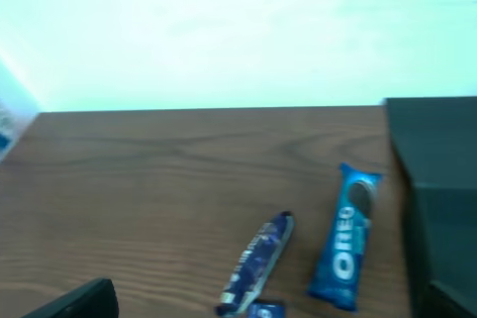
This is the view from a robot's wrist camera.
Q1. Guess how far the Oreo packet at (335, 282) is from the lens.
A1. 13.4 inches

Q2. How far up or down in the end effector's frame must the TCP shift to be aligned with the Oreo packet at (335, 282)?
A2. down: 6.7 inches

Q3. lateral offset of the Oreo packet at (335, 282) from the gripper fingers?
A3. right: 2.9 inches

